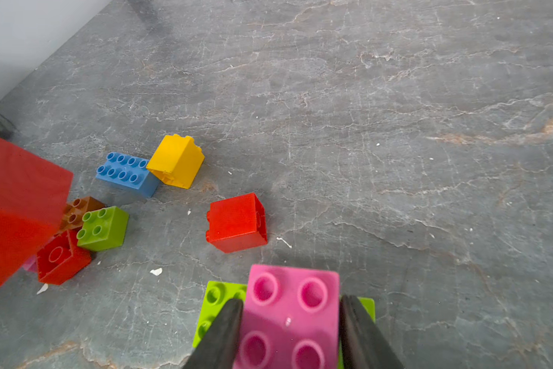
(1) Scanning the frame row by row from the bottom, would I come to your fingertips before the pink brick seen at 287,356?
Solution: No.
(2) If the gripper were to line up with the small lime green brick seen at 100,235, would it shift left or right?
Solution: Left.
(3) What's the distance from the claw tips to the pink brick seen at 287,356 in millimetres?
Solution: ~20 millimetres.
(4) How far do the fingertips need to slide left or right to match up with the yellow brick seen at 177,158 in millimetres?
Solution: Left: 111 millimetres.
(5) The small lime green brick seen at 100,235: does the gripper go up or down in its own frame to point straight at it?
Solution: Down.
